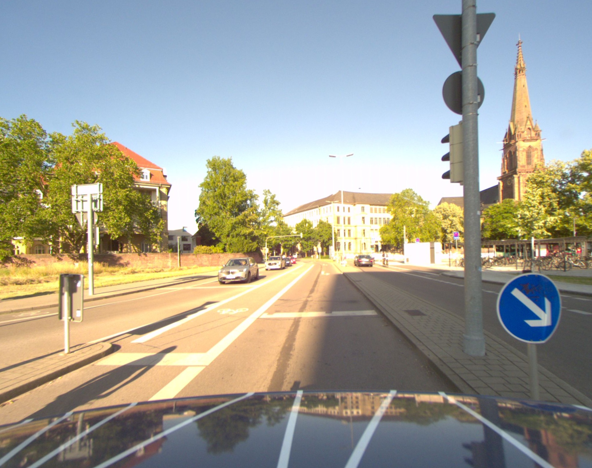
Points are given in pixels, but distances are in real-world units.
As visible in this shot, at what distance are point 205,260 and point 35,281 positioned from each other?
2759cm

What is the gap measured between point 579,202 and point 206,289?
2582 inches

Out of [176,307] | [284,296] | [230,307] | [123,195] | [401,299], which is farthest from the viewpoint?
[123,195]

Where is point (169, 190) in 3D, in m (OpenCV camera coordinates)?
(-25.45, -8.45, 56.44)

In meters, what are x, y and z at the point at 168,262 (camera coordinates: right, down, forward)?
(-18.77, 4.20, 40.62)

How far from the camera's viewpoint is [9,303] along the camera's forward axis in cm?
1116

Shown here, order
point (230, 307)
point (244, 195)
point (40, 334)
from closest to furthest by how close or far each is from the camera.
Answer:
point (40, 334) < point (230, 307) < point (244, 195)

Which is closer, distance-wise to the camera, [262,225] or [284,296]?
[284,296]

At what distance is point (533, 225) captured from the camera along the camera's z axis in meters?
17.8

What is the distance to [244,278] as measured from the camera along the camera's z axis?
1615 centimetres

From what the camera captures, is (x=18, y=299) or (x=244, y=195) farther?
(x=244, y=195)

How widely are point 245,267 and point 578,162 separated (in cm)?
7003

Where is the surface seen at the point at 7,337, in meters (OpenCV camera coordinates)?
(-6.90, 2.47, 6.54)

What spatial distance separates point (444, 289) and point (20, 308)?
16729 millimetres

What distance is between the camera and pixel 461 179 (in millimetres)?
3786

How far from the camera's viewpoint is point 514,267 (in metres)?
26.3

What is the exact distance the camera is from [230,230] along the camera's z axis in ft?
173

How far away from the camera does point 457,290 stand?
1147 cm

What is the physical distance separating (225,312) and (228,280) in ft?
26.3

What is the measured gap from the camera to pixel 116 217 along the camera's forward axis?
34.0 metres

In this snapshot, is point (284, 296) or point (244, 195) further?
point (244, 195)

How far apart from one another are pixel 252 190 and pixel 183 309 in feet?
160

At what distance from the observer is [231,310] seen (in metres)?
8.75
